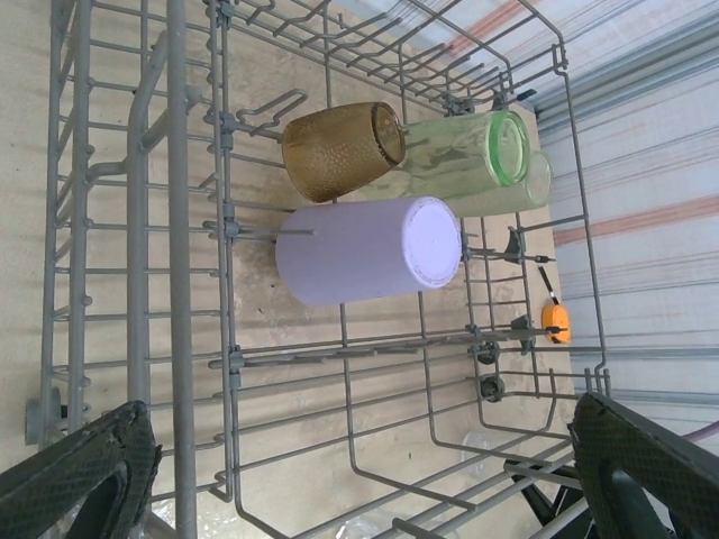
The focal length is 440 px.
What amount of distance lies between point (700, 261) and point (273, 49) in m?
0.705

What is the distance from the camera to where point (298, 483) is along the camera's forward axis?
37.9 cm

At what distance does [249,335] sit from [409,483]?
24.4 centimetres

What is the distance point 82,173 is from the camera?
16.4 centimetres

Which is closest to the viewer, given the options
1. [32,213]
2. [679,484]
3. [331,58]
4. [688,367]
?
[679,484]

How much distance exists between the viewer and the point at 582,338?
81.1 centimetres

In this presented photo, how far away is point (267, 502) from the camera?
358mm

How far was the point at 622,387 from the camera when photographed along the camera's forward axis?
0.756 metres

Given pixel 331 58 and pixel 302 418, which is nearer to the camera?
pixel 302 418

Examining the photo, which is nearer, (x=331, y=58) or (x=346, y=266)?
(x=346, y=266)

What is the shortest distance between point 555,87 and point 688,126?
0.741 feet

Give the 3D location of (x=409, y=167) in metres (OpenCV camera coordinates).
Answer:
(0.048, -0.086, 0.383)

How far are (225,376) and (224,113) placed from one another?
0.666 ft

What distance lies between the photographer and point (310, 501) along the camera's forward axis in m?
0.383

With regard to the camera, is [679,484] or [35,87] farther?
[35,87]

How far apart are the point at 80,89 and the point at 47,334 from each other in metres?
0.123

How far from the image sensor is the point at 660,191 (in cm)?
72.8

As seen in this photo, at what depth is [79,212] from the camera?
0.162 m

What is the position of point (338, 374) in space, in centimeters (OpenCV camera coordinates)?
(-1.6, 10.3, 41.9)

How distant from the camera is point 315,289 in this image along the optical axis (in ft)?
1.098

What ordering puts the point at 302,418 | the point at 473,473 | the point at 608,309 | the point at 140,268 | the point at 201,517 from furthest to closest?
the point at 608,309 → the point at 473,473 → the point at 302,418 → the point at 201,517 → the point at 140,268

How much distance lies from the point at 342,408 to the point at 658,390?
1.966ft

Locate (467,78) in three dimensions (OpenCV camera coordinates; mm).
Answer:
(177, -297, 685)
